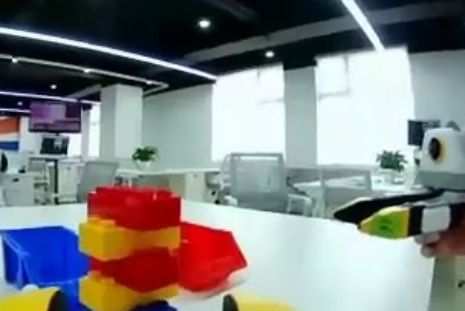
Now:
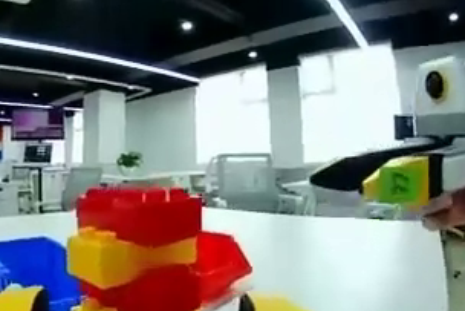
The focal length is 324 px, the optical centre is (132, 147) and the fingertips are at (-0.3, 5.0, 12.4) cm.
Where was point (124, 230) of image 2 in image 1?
[122, 219]
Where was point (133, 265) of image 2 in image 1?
[128, 245]
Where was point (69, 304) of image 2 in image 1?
[80, 283]
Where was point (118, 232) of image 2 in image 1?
[117, 220]
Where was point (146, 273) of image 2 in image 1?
[136, 250]
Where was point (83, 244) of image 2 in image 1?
[90, 228]
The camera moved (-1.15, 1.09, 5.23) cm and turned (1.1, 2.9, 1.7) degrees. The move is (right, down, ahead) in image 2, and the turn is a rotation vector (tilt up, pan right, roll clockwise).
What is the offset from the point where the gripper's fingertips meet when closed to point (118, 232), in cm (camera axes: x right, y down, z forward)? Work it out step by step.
In image 1: (117, 220)
Lens distortion: small
Without the rotation = (117, 220) rotated by (-1.1, -2.9, -1.7) degrees = (103, 227)
Disparity in x = 103 - 118 = -15 px
Pixels from centre = 103 - 132 = -29 px
Depth = (focal length * move right - pixels from centre * move ahead) / disparity = (324 * (-1.15) - (-29) * 5.23) / (-15) = (-372.6 - (-151.67)) / (-15) = -220.93 / (-15) = 14.7 cm
Right of the camera = (x - centre x) * depth / focal length = (118 - 132) * 14.7 / 324 = -0.6 cm
Down from the camera = (y - centre y) * depth / focal length = (232 - 147) * 14.7 / 324 = 3.9 cm
Offset = (right, down, depth) - fingertips = (-0.6, 3.9, 14.7) - (-0.3, 5.0, 12.4) = (-0.3, -1.1, 2.3) cm
Is that point where the fingertips would close? no
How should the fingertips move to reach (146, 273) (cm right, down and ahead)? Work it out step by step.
In image 1: (136, 250)
Lens distortion: small
Without the rotation = (136, 250) rotated by (-1.1, -2.9, -1.7) degrees = (123, 257)
Disparity in x = 123 - 146 = -23 px
Pixels from centre = 123 - 132 = -9 px
Depth = (focal length * move right - pixels from centre * move ahead) / disparity = (324 * (-1.15) - (-9) * 5.23) / (-23) = (-372.6 - (-47.07)) / (-23) = -325.53 / (-23) = 14.2 cm
Right of the camera ~ 0.6 cm
Down from the camera ~ 5.8 cm
Offset = (right, down, depth) - fingertips = (0.6, 5.8, 14.2) - (-0.3, 5.0, 12.4) = (0.9, 0.8, 1.8) cm
Is that point where the fingertips would close? no
